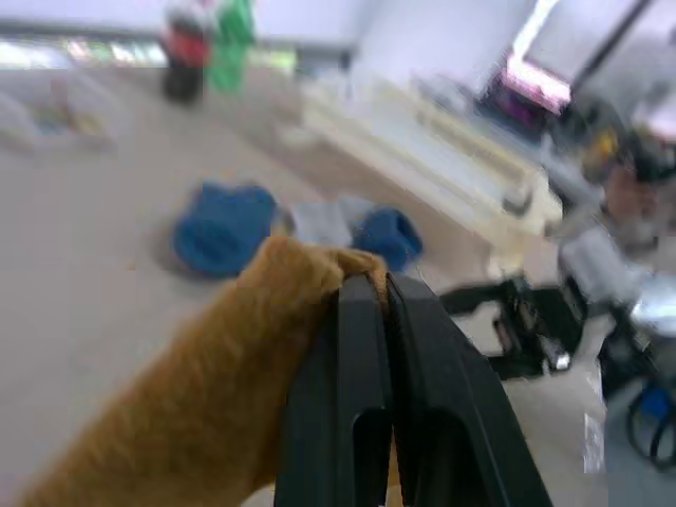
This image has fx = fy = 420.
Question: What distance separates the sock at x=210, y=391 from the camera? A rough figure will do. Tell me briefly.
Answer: Close to 8 cm.

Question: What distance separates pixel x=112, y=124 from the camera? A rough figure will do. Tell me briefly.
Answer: Close to 48 cm.

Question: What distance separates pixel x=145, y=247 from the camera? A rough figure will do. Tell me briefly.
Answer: Close to 37 cm.

